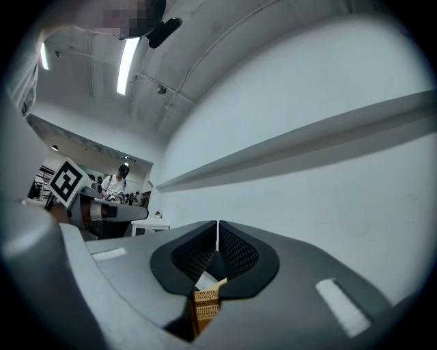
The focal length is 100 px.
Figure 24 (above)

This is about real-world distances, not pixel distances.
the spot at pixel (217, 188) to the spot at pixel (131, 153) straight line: 103.5 in
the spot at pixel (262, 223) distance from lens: 21.4 in
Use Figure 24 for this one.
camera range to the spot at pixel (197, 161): 39.2 in
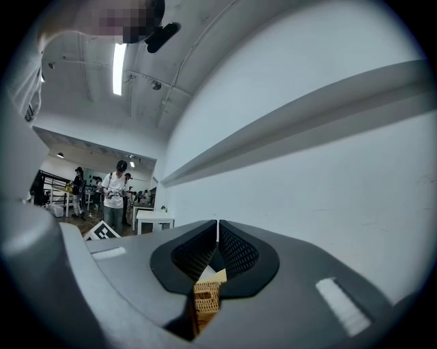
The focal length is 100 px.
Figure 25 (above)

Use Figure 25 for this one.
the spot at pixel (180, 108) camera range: 81.0 in
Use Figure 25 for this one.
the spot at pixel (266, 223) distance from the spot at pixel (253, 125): 19.9 in
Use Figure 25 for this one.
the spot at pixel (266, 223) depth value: 18.4 in
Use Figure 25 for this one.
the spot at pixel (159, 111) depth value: 89.8 in
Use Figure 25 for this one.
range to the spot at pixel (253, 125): 19.4 in
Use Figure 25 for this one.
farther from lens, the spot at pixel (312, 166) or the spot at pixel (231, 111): The spot at pixel (231, 111)
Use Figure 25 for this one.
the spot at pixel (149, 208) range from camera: 100.4 in
